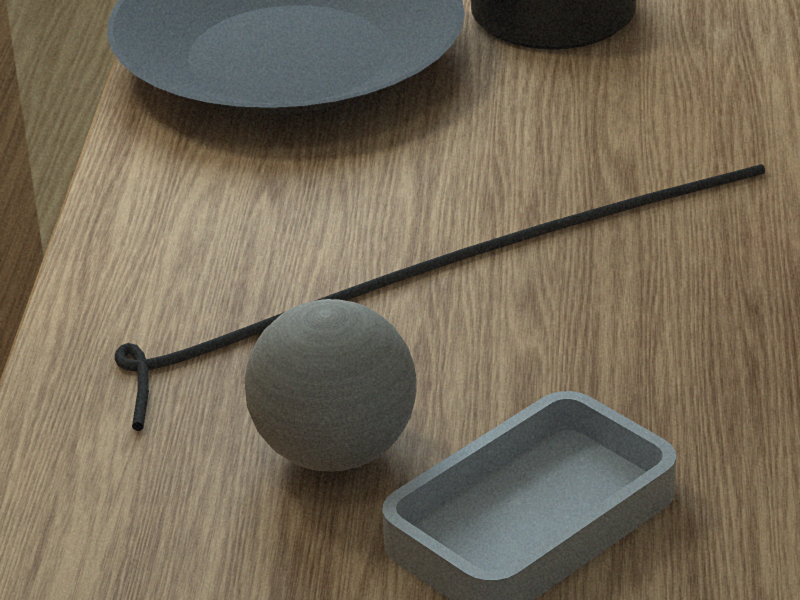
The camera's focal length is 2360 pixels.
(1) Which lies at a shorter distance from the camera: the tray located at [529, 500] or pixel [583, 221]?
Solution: tray located at [529, 500]
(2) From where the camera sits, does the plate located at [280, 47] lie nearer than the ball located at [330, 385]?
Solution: No
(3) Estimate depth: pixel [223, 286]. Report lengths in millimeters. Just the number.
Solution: 1032
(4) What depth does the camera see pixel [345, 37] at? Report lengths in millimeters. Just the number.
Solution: 1205
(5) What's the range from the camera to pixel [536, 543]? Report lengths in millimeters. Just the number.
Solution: 881
